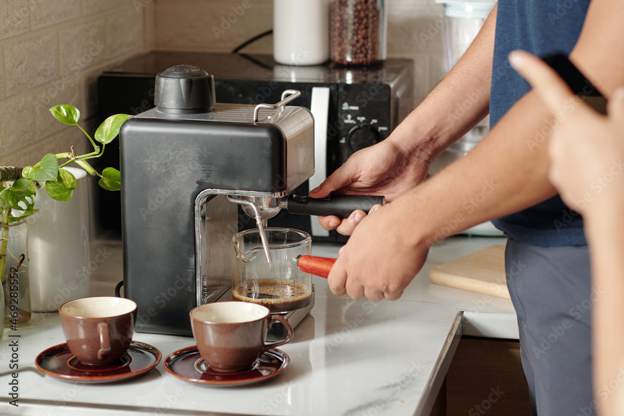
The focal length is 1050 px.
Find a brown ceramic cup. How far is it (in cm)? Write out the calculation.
Position in the image: (233, 333)
Endpoints: (193, 335), (292, 330)
Span in the image = √((292 − 193)² + (335 − 330)²) = 99 px
Physical span ≈ 10.9 cm
Depth = focal length × physical span ÷ span in the image = 1050 × 10.9 ÷ 99 = 115.6 cm
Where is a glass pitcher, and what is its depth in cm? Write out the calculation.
Position in the image: (273, 274)
Endpoints: (244, 231), (299, 308)
Span in the image = √((299 − 244)² + (308 − 231)²) = 95 px
Physical span ≈ 11.7 cm
Depth = focal length × physical span ÷ span in the image = 1050 × 11.7 ÷ 95 = 129.3 cm
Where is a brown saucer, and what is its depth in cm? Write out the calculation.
Position in the image: (97, 373)
Endpoints: (37, 366), (160, 361)
Span in the image = √((160 − 37)² + (366 − 361)²) = 123 px
Physical span ≈ 13.9 cm
Depth = focal length × physical span ÷ span in the image = 1050 × 13.9 ÷ 123 = 118.7 cm
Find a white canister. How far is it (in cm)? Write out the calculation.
Position in the image: (60, 247)
Endpoints: (52, 310), (69, 167)
Span in the image = √((69 − 52)² + (310 − 167)²) = 144 px
Physical span ≈ 18.9 cm
Depth = focal length × physical span ÷ span in the image = 1050 × 18.9 ÷ 144 = 137.8 cm
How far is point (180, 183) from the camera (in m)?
1.243
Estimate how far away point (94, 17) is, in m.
1.732
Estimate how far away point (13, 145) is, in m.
1.490
